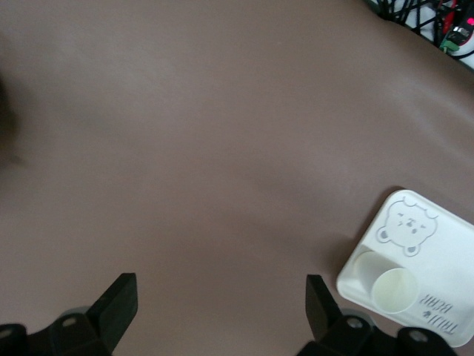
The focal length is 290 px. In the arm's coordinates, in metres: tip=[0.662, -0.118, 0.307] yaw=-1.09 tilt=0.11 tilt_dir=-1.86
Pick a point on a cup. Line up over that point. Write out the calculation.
Cup: at (392, 287)
Going straight down, the gripper lands at: (217, 188)
Offset right in the picture ≈ 0.257 m
Offset up in the picture ≈ -0.144 m
Picture right, in the arm's axes = (cos(yaw), sin(yaw)) = (cos(-1.09), sin(-1.09)) = (0.462, -0.887)
Picture up, in the arm's axes = (-sin(yaw), cos(yaw)) = (0.887, 0.462)
Move = offset right × picture right + offset up × picture up = 0.257 × (0.462, -0.887) + (-0.144) × (0.887, 0.462) = (-0.009, -0.294) m
New position = tip + move = (0.662, -0.118) + (-0.009, -0.294) = (0.653, -0.412) m
Distance to move = √((-0.009)² + (-0.294)²) = 0.294 m
Lined up to begin with (within 0.02 m)? 0.294 ≥ 0.02, so no
